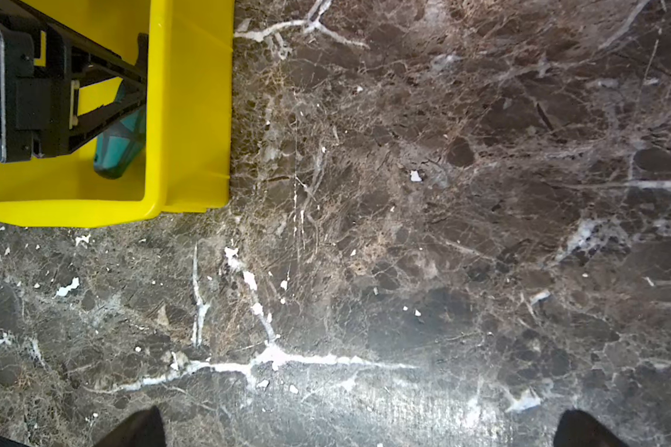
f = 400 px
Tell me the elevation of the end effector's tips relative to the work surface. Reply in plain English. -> The drop is 15.3cm.
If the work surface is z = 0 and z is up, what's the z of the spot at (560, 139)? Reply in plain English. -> It's 0.0cm up.
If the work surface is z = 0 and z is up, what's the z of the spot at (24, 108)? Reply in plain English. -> It's 11.6cm up.
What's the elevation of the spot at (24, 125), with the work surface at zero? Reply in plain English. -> It's 11.5cm up.
